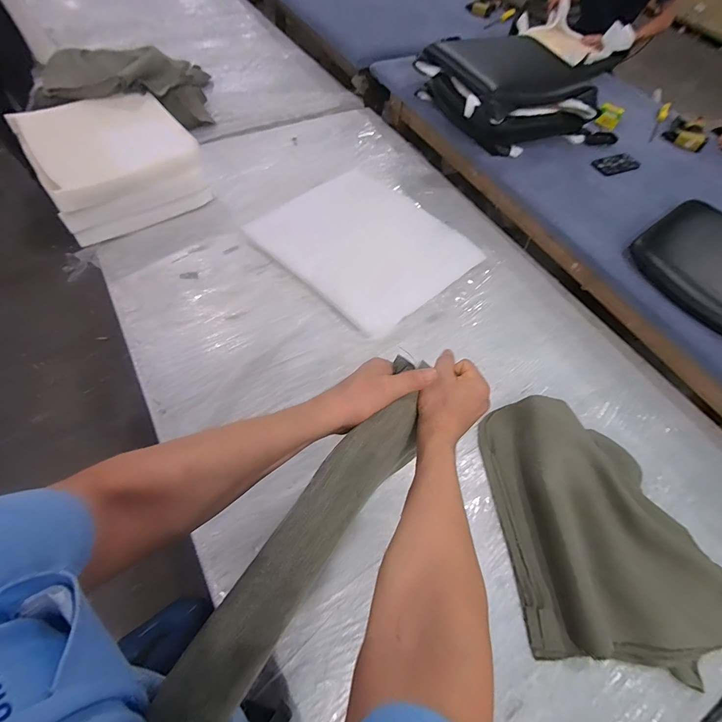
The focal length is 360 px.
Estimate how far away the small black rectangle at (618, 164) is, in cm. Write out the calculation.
Edge pixels: (595, 169), (636, 159)
Real size ≈ 14.3 cm
Size in the image = √((636 − 595)² + (169 − 159)²) = 42 px
Distance = focal length × real size ÷ size in the image = 360 × 14.3 ÷ 42 = 122.6 cm
